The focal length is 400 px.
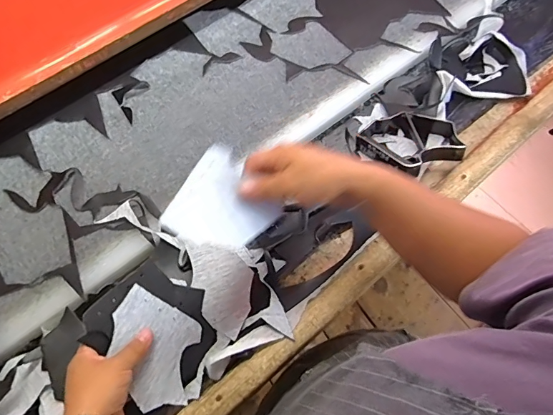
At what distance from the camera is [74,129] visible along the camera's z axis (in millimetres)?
621

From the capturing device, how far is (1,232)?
0.554 meters

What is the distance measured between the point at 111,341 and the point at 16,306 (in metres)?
0.165

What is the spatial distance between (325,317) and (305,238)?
0.414 feet

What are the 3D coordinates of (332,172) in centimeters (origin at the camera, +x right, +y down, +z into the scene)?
(5.6, -3.5, 39.9)

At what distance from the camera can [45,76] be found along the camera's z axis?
1.906 feet

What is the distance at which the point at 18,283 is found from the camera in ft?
1.706

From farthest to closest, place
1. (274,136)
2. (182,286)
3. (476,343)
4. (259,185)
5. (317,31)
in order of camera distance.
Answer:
(317,31) > (274,136) > (182,286) > (259,185) > (476,343)

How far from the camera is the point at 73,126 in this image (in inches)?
24.56

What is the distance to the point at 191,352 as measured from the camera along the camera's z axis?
47.8 cm

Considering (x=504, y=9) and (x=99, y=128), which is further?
(x=504, y=9)

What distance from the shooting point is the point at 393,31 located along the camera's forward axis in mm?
682

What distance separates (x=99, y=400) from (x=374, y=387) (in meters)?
0.265

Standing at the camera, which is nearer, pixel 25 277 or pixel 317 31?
pixel 25 277

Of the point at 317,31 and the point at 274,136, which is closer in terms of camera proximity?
the point at 274,136

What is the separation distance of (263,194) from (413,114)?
0.333 meters

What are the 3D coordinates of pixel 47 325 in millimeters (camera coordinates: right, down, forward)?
(-294, 152, 516)

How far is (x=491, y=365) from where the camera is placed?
22.4 cm

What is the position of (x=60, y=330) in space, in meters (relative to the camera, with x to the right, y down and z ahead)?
(-0.274, 0.156, 0.509)

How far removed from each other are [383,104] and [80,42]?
0.476 metres

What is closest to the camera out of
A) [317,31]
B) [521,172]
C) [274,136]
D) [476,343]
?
[476,343]

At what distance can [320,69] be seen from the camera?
0.664m
